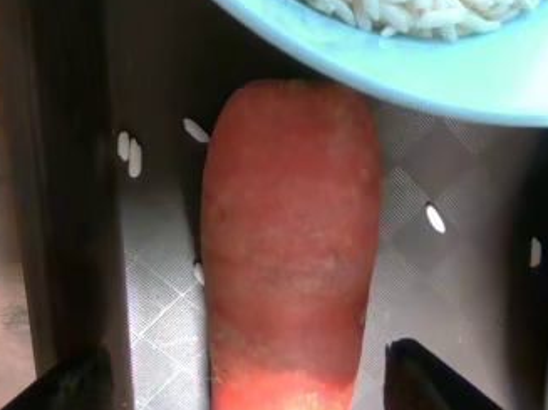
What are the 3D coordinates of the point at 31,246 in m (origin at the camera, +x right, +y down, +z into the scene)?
(-0.045, 0.008, 0.100)

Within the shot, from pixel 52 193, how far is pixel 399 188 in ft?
0.217

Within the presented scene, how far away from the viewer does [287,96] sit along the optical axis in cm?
8.0

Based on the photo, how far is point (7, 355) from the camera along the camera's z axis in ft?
0.352

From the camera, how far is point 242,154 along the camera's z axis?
80 millimetres

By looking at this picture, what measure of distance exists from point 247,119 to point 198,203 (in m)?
0.029

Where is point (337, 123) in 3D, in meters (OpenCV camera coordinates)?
(0.009, -0.012, 0.080)

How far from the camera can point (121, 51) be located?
9.1 centimetres

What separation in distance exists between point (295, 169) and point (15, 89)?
0.050 metres

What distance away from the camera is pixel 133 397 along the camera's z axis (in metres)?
0.116

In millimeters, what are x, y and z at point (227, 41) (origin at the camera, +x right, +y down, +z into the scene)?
(-8, -29, 94)

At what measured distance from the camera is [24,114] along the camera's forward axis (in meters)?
0.090

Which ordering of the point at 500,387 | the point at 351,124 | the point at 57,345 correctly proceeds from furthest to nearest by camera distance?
the point at 500,387 → the point at 57,345 → the point at 351,124

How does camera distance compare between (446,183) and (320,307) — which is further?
(446,183)

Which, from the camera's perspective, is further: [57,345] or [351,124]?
[57,345]

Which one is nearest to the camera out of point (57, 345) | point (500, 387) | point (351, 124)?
point (351, 124)

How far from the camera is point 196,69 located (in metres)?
0.095

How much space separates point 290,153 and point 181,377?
0.061 meters

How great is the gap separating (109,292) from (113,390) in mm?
18

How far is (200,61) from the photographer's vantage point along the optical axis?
0.310 feet

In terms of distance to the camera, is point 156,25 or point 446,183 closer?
point 156,25

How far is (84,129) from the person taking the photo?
0.305ft

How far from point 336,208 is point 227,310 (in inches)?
0.94
